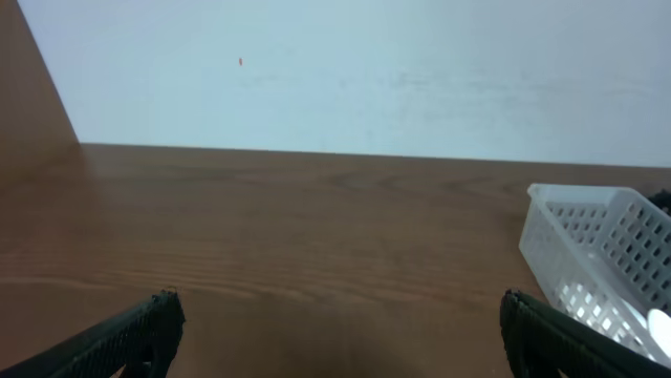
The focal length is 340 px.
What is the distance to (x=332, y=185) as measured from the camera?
1.846 feet

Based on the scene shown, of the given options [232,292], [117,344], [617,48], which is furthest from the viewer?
[617,48]

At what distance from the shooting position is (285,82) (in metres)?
0.58

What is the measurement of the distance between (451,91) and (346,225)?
298mm

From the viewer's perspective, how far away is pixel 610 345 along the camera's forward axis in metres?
0.06

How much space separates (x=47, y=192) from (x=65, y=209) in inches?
2.82

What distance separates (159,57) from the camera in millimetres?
574

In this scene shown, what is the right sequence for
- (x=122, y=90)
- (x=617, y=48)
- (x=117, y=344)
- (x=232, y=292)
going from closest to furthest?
(x=117, y=344) → (x=232, y=292) → (x=617, y=48) → (x=122, y=90)

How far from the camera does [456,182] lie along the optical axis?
22.85 inches

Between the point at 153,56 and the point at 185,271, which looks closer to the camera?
the point at 185,271

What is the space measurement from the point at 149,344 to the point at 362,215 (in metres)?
0.42

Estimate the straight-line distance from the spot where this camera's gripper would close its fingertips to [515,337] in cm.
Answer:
4.7

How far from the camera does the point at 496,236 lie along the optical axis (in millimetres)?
462

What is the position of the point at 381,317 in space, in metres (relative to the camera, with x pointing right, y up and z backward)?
(0.044, -0.132, -0.350)

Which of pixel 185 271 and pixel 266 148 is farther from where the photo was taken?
pixel 266 148

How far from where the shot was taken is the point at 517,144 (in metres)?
0.62

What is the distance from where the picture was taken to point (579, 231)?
42.5cm

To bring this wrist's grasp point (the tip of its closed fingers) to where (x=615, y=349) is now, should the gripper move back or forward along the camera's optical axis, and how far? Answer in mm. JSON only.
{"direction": "back", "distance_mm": 35}

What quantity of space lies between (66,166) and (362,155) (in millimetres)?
533

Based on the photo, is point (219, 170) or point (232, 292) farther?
point (219, 170)

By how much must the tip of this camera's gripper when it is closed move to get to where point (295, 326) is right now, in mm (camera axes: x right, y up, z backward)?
(-42, -102, -244)

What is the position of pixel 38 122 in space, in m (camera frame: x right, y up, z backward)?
(-0.528, 0.118, -0.593)

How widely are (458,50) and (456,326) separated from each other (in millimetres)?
415

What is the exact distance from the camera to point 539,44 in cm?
52.7

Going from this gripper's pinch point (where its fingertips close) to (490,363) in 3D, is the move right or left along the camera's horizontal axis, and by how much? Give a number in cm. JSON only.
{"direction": "right", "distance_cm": 14.1}

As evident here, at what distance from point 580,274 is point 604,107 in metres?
0.42

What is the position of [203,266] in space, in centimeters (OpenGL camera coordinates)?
(-16.0, -9.1, -40.5)
